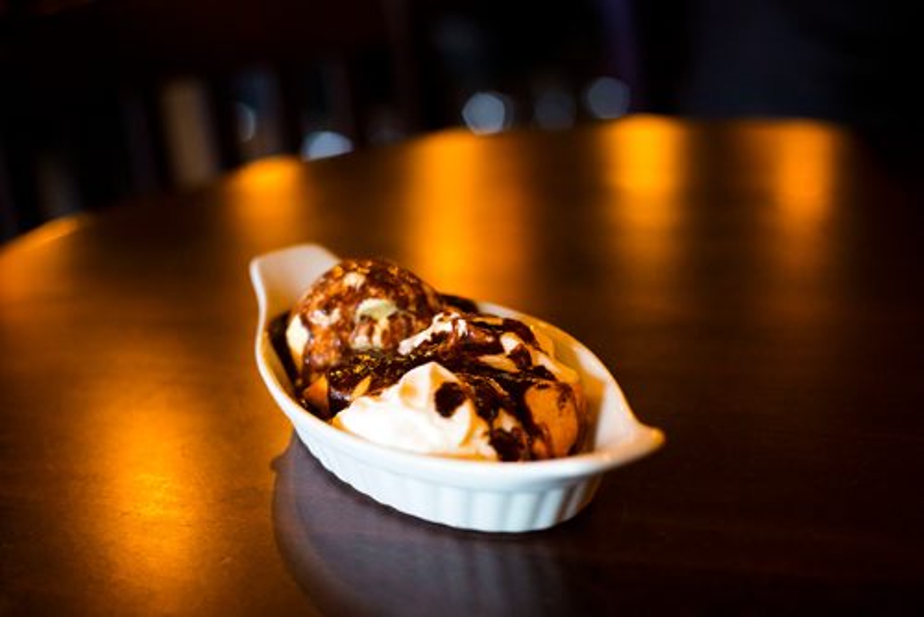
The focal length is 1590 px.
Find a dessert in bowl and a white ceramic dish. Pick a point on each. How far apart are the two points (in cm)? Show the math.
Dessert in bowl: pixel (475, 447), depth ≈ 55.6 cm
White ceramic dish: pixel (435, 473), depth ≈ 53.9 cm
Difference in the image plane ≈ 1.6 cm
Depth difference = 55.6 - 53.9 = 1.7 cm
Total distance = √(difference in the image plane² + depth difference²) = √(1.6² + 1.7²) = 2.3 cm
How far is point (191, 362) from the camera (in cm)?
76.2
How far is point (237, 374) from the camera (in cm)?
74.4
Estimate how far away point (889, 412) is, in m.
0.674
